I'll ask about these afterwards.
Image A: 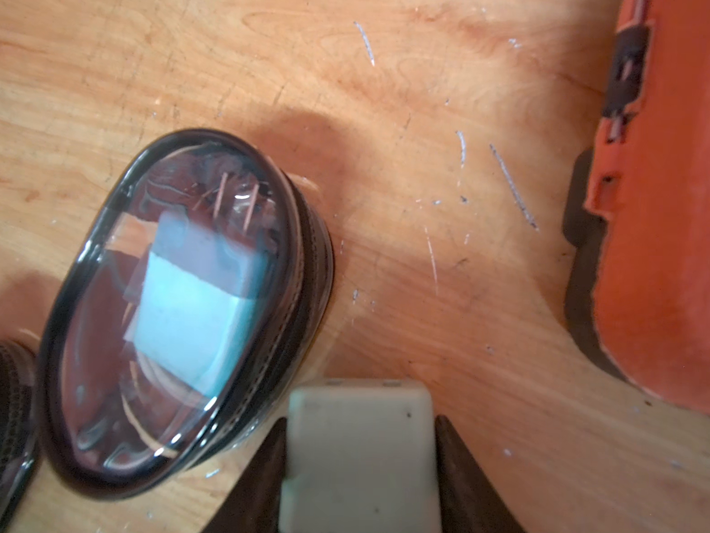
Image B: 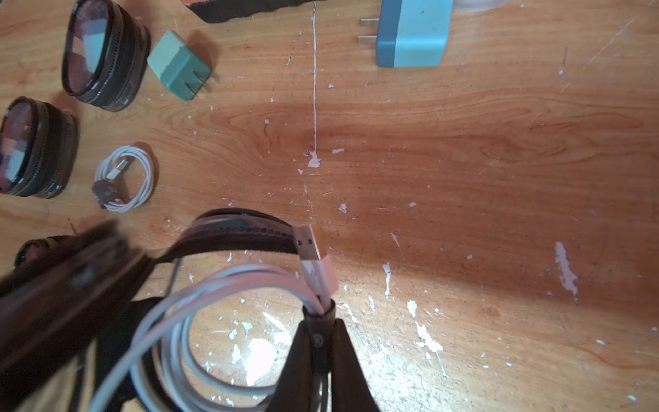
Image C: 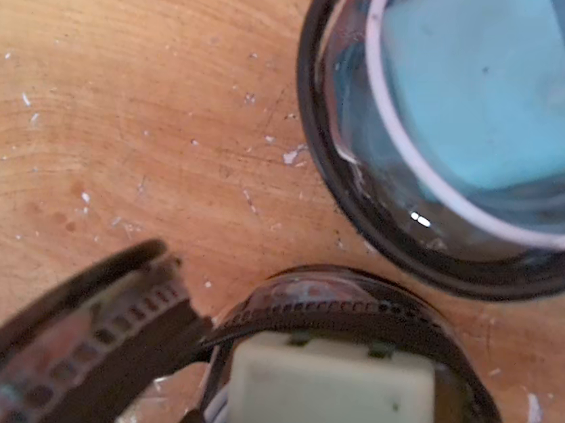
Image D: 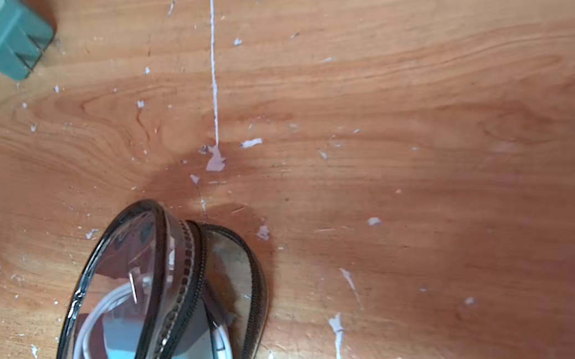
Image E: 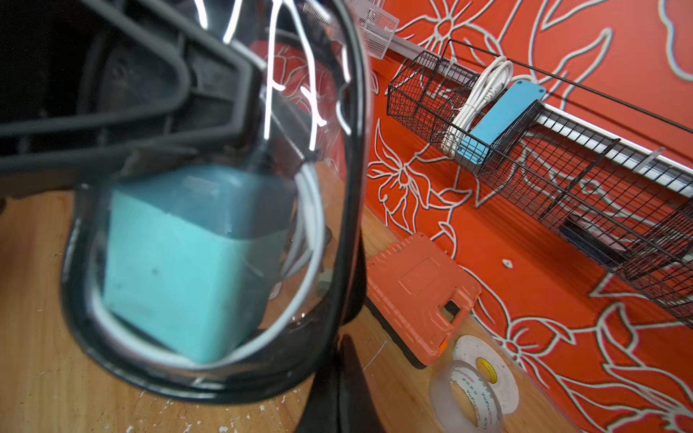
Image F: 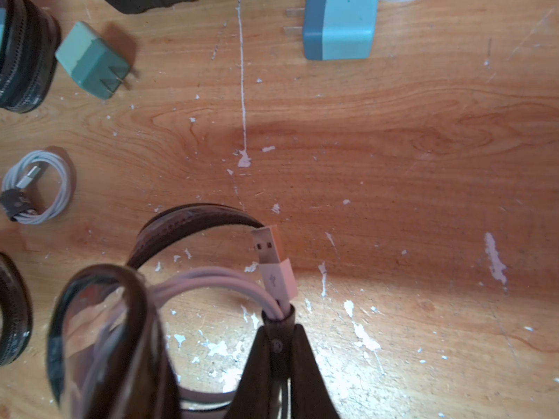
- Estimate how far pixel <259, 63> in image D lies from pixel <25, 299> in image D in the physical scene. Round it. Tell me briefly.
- That's roughly 19 centimetres.
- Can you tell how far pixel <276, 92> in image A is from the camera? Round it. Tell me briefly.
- It's about 14 centimetres away.
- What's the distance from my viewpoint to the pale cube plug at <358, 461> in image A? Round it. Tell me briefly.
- Approximately 8 centimetres.
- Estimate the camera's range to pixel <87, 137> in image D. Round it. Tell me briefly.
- Pixel <87, 137> in image D sits about 21 centimetres away.
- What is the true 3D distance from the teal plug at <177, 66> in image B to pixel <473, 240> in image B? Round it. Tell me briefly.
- Around 27 centimetres.
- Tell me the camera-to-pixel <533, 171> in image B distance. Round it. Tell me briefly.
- About 15 centimetres.
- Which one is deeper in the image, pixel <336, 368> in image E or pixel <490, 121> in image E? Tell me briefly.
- Pixel <490, 121> in image E, it's more distant.
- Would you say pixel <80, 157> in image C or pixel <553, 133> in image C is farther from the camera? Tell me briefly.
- That's pixel <80, 157> in image C.
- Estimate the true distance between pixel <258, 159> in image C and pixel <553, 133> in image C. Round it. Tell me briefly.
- It's about 8 centimetres.
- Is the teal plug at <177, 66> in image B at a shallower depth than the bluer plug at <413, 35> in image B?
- no
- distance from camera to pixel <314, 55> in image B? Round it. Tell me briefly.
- 20 centimetres, roughly.
